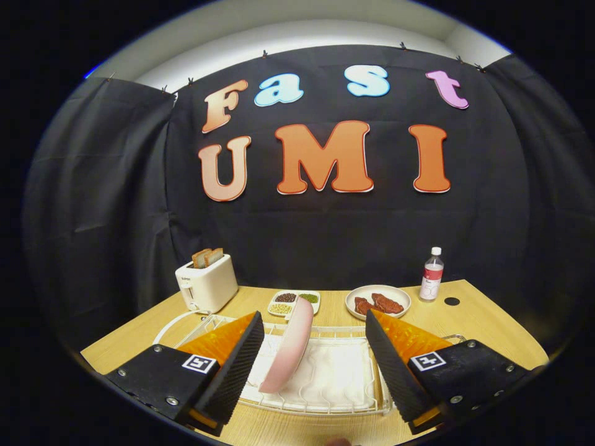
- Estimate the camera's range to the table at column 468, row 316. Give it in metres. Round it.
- Depth: 0.34 m.
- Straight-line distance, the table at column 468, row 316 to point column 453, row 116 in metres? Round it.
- It's about 0.82 m.
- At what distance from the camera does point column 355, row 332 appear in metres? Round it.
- About 0.40 m from the camera.
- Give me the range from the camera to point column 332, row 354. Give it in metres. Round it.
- Approximately 0.33 m.
